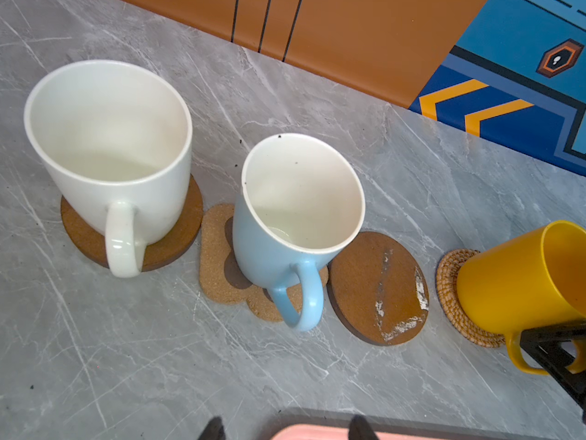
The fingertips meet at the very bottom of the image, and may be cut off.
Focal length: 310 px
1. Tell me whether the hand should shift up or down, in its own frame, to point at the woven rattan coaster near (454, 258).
Down
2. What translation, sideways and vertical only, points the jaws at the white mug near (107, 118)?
Left 11.8 cm / up 7.3 cm
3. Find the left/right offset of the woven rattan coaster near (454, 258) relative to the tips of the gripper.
Right 19.6 cm
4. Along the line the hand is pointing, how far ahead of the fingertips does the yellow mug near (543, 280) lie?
About 15.3 cm
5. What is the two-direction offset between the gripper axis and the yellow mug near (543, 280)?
Right 21.0 cm / down 4.0 cm
